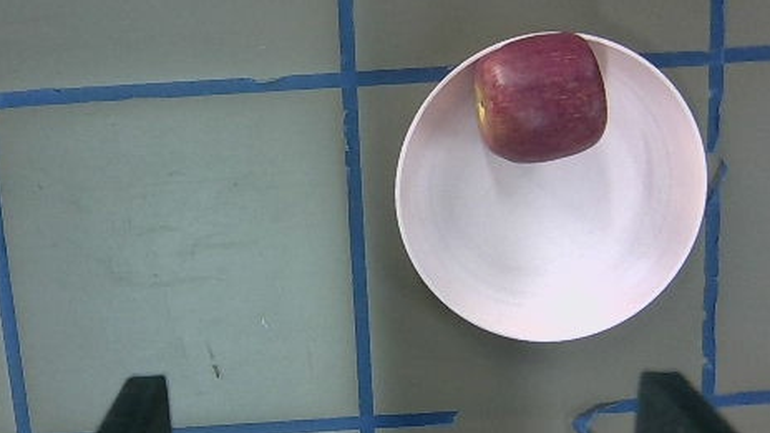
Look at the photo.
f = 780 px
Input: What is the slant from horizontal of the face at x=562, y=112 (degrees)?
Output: 9°
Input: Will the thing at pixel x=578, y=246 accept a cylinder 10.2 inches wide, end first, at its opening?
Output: no
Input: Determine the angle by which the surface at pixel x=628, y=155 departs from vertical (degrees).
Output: 84°
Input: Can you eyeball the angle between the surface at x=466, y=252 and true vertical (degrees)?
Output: 74°
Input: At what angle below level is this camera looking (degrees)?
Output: 79°
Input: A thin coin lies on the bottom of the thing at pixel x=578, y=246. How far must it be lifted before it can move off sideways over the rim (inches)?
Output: 0.9 inches
